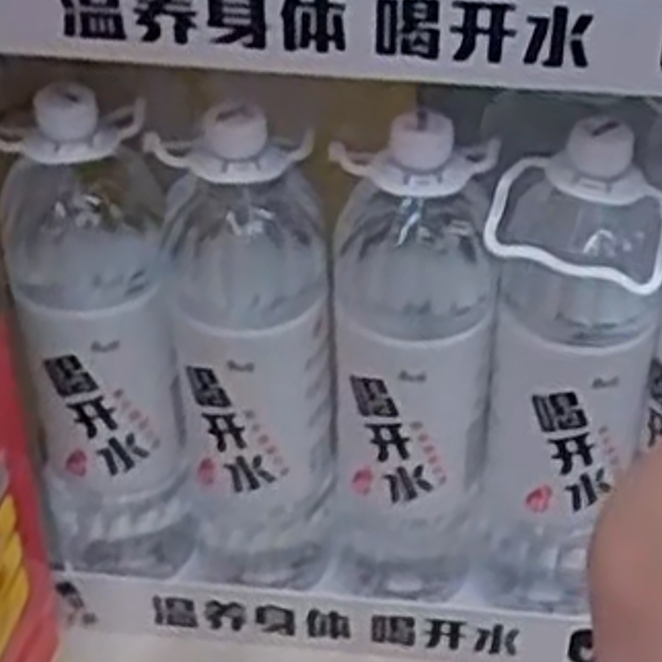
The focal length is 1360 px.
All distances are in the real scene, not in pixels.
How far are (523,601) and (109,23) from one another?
470 mm

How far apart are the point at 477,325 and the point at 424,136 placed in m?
0.108

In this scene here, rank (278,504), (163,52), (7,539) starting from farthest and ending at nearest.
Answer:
(278,504)
(7,539)
(163,52)

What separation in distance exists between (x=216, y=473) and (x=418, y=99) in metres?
0.259

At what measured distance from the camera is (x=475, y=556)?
890mm

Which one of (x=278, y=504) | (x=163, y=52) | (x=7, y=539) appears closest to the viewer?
(x=163, y=52)

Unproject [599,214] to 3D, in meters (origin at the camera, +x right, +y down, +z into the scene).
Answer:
(0.138, -0.060, 0.693)

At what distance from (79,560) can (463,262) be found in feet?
1.045

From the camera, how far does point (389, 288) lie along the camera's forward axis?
786 mm

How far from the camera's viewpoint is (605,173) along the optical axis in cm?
68.3

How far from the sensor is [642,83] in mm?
598

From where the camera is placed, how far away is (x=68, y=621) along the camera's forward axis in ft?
2.907

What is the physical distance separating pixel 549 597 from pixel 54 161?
412 mm

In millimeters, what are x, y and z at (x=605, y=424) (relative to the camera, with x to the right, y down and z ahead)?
(151, 52, 746)

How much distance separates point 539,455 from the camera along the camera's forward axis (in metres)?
0.761

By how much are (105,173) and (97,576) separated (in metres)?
0.271

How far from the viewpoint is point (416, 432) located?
760 millimetres

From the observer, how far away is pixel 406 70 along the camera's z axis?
1.974ft

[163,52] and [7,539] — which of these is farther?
[7,539]

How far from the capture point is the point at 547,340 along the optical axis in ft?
2.350

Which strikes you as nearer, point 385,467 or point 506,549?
point 385,467

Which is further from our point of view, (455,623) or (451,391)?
(455,623)

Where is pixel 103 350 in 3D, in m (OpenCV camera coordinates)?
(-0.124, 0.011, 0.754)
